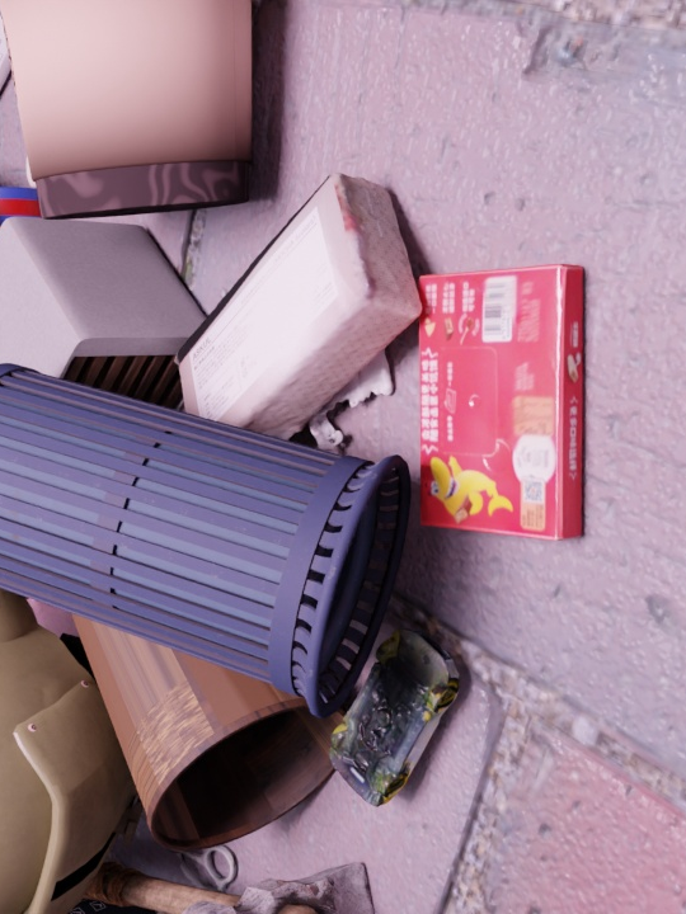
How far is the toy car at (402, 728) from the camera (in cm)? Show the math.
Edge pixels: (433, 644), (351, 787)
Actual span ≈ 9.2 cm
Span in the image = √((433 − 351)² + (787 − 644)²) = 165 px
Focal length ≈ 1170 px
Distance from the camera = focal length × actual span ÷ span in the image = 1170 × 9.2 ÷ 165 = 65.2 cm
